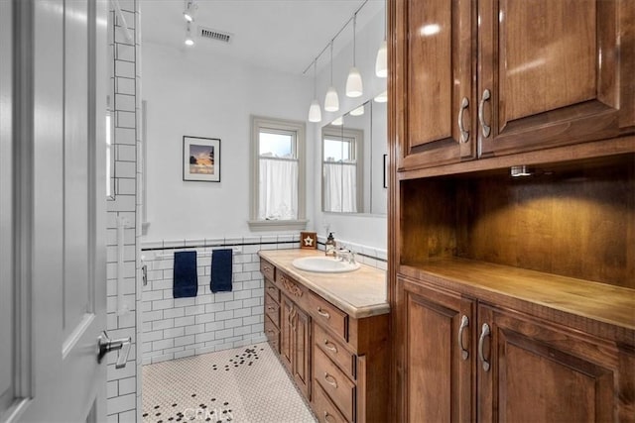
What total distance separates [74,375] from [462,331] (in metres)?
1.08

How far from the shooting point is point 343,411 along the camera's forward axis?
1523 millimetres

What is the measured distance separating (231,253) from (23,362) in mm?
2566

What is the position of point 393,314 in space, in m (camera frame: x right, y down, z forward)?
(0.34, 0.47, 1.38)

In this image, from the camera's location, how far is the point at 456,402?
1.08 meters

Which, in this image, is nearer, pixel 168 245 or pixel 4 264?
pixel 4 264

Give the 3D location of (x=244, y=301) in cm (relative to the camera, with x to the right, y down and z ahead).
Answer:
(-73, 90, 305)

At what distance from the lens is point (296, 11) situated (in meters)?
2.24

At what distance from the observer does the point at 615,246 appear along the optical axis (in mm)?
1005

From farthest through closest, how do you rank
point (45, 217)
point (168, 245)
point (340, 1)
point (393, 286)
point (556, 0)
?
point (168, 245)
point (340, 1)
point (393, 286)
point (556, 0)
point (45, 217)

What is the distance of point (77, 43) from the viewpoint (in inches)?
24.7

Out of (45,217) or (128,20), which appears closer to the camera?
(45,217)

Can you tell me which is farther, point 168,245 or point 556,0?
point 168,245

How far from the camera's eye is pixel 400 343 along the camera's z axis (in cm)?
134

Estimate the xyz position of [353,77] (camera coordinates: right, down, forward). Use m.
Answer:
(0.27, -0.99, 2.26)

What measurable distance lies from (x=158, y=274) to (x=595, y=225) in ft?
9.68

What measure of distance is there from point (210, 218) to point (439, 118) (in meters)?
2.35

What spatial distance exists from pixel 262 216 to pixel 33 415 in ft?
8.92

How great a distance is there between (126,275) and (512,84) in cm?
183

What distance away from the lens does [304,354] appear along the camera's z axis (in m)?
2.04

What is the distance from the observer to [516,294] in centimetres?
92

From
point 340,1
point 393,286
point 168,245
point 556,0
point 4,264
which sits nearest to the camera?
point 4,264

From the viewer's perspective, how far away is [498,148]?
942 millimetres
